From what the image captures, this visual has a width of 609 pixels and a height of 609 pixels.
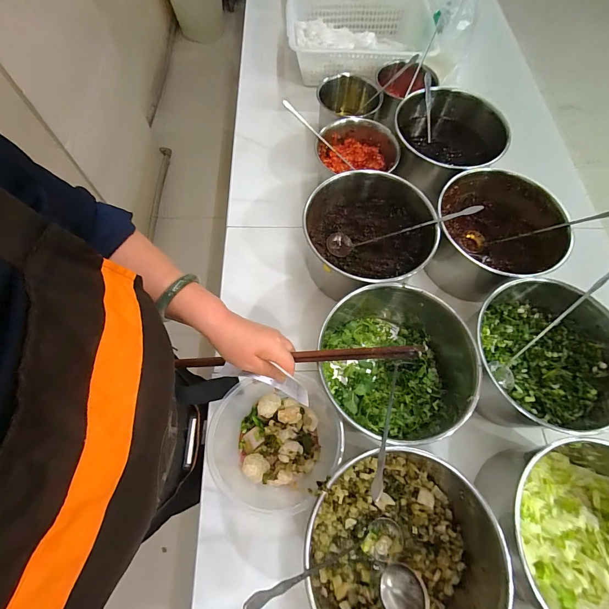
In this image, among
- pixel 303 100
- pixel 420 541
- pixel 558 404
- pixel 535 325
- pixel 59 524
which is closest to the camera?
pixel 59 524

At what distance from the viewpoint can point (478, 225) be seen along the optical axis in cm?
65.8

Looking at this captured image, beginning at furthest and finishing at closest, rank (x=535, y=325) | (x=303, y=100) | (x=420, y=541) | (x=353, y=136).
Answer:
(x=303, y=100) → (x=353, y=136) → (x=535, y=325) → (x=420, y=541)

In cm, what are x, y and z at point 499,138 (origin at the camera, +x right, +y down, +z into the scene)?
(41.1, -35.1, 68.4)

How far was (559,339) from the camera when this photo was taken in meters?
0.516

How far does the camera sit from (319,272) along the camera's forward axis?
613 millimetres

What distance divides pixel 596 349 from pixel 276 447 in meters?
0.507

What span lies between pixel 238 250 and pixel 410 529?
0.537 meters

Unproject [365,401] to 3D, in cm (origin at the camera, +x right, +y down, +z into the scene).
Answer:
(9.5, 15.1, 50.3)

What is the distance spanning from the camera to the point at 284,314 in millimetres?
578

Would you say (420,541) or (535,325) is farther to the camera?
(535,325)

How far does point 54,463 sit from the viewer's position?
0.179 metres

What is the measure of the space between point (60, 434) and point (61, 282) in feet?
0.296

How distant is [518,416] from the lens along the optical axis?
0.480 metres

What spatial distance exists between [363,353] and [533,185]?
18.53 inches

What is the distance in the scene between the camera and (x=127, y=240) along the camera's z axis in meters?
0.372

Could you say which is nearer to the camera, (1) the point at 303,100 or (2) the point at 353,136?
(2) the point at 353,136

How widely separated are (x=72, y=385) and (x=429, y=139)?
2.658 ft

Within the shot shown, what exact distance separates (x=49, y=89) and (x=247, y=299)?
1244mm

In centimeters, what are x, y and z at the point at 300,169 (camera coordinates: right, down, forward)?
(-0.9, -30.0, 71.8)

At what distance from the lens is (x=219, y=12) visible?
6.814 feet

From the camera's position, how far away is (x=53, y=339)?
0.624 feet
